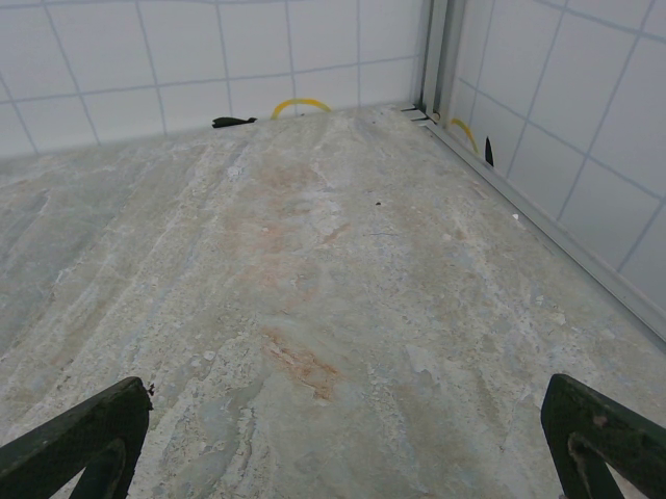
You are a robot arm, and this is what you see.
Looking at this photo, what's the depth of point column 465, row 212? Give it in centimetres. 30.5 cm from the camera.
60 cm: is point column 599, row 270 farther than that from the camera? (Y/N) N
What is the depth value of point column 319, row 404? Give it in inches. Around 7.6 in.
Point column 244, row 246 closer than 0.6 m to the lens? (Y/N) Y
